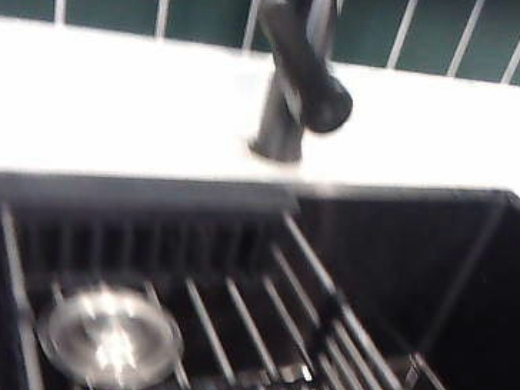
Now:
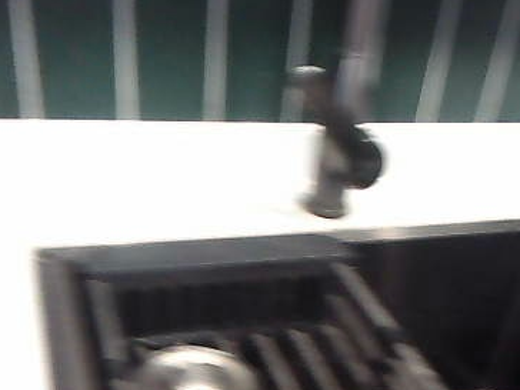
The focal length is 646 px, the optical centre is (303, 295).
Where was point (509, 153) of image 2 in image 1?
[468, 117]
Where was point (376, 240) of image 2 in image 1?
[327, 197]
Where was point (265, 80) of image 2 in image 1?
[221, 0]
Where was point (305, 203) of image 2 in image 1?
[252, 146]
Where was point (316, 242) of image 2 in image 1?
[264, 193]
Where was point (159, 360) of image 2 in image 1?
[73, 305]
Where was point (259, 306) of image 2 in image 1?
[192, 254]
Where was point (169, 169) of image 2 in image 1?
[102, 90]
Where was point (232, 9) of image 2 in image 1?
out of view
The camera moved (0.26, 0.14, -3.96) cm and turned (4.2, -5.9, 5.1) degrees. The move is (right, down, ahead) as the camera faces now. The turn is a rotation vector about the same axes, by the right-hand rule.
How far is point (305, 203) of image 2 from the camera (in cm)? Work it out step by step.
Match in image 1: (252, 146)
Lens distortion: small
Without the rotation = (252, 146) rotated by (-4.2, 5.9, -5.1) degrees = (308, 198)
Parallax in y = 198 - 203 = -5 px, too small to triangulate
Depth ≈ 60.5 cm
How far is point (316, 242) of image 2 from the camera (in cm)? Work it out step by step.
Match in image 1: (264, 193)
Lens distortion: small
Without the rotation = (264, 193) rotated by (-4.2, 5.9, -5.1) degrees = (324, 242)
Parallax in x = 324 - 316 = 8 px, too small to triangulate
Depth ≈ 54.0 cm
